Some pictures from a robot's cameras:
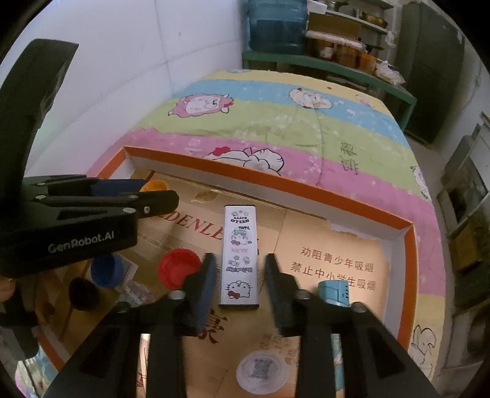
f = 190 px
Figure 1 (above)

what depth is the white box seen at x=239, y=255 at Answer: ~4.8 inches.
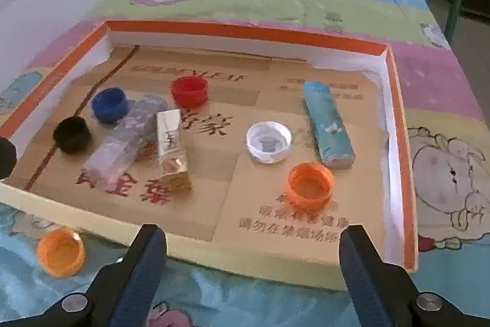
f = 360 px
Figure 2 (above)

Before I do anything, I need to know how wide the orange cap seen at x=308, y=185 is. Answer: ~1.2 inches.
